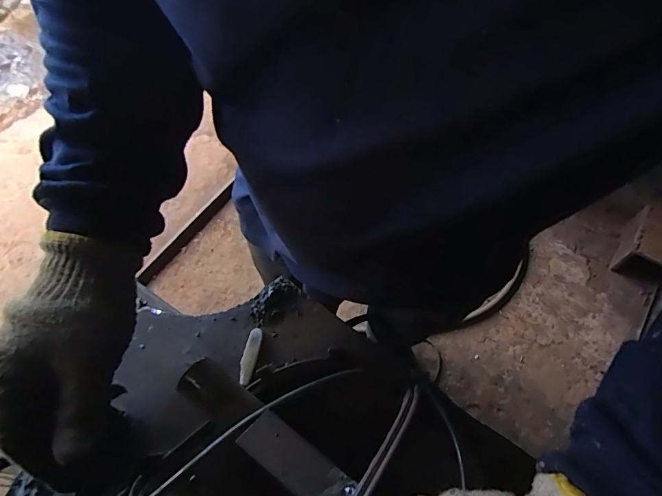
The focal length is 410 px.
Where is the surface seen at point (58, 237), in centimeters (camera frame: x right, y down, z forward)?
(-17.0, -0.6, 26.9)

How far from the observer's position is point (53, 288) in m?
0.26

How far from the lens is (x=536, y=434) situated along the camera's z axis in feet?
3.47

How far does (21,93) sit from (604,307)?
2626 millimetres

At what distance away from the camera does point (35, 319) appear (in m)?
0.25

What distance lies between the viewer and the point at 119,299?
27.7cm

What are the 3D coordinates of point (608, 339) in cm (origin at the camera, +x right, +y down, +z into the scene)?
(82.9, 27.6, 115.3)

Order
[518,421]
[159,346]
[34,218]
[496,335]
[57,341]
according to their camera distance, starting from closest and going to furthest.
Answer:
[57,341]
[159,346]
[518,421]
[496,335]
[34,218]

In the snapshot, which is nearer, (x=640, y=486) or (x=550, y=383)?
(x=640, y=486)

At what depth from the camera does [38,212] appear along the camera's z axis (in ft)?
5.30

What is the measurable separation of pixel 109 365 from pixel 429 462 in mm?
217

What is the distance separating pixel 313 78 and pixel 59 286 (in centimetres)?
19.8

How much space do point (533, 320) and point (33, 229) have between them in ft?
5.68

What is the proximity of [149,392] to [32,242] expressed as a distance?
4.787 feet

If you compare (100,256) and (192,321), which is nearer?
(100,256)

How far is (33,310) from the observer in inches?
9.90

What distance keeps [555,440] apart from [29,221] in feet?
6.15

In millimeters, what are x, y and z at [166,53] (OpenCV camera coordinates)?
(-120, -143, 317)

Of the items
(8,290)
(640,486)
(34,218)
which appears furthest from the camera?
(34,218)

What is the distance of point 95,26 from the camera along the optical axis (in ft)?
0.89

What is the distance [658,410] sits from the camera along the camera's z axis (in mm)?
149

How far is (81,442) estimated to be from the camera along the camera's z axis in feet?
0.81

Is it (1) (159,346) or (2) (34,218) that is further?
(2) (34,218)
